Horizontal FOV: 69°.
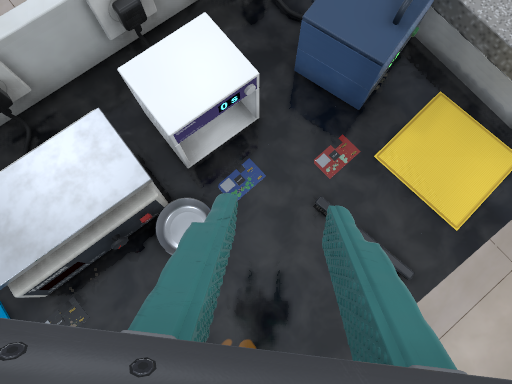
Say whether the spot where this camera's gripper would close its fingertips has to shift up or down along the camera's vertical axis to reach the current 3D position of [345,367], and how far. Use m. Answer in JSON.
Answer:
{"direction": "down", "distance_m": 0.019}

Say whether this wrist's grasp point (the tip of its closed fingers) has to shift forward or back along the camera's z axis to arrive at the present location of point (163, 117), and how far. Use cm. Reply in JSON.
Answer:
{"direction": "forward", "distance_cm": 22.0}

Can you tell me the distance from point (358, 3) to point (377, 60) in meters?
0.08

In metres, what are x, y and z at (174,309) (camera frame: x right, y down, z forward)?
(-0.022, 0.032, 0.101)

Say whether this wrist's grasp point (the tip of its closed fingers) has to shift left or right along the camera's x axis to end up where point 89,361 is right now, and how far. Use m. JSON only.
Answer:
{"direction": "left", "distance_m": 0.044}

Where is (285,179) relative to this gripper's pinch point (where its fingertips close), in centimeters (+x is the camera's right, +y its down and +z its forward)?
(2.8, -3.3, 32.6)

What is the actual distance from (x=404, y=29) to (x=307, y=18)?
0.12 m

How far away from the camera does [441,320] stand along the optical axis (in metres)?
1.24

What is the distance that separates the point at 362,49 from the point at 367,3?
66 millimetres

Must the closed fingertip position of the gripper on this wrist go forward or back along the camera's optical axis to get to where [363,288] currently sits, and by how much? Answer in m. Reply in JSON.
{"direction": "back", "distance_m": 0.084}

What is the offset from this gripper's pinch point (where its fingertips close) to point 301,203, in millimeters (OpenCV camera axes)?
(50, 1, 317)

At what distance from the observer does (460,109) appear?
0.56 m

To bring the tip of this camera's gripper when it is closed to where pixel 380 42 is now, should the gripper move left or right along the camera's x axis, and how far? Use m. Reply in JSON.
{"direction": "right", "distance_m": 0.136}

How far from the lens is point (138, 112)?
1.846 ft

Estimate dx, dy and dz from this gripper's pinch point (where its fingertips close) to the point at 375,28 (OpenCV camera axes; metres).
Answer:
(0.131, -0.213, 0.247)

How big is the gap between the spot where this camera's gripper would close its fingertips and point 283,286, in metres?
0.31

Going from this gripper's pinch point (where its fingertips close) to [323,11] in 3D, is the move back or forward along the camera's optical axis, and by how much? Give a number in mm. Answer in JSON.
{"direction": "forward", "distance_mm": 254}

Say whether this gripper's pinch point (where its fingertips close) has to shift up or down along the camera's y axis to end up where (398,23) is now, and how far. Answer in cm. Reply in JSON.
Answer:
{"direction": "up", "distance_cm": 21.9}

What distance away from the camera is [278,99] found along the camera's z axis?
1.856 feet

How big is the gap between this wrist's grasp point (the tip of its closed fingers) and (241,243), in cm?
31.0
